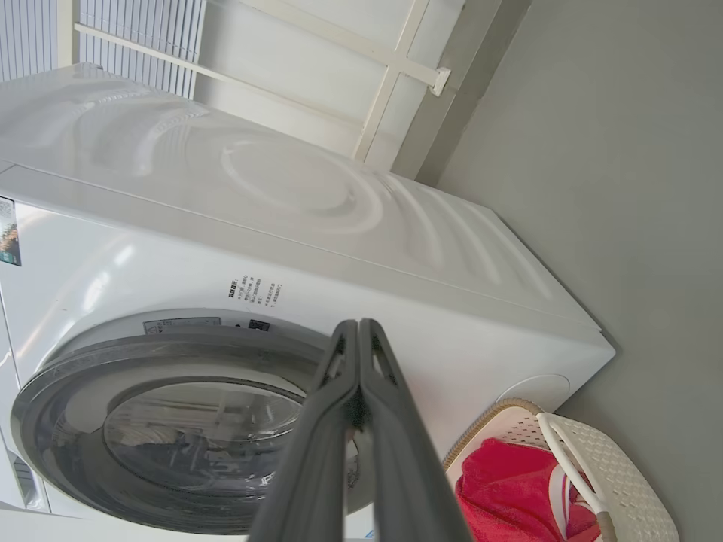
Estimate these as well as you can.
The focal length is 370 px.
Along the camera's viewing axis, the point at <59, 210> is 32.5 cm out.
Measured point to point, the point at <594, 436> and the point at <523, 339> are 14.3 cm apart.
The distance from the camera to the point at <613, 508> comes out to 33.1 cm.
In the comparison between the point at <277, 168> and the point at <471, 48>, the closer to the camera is the point at <277, 168>.
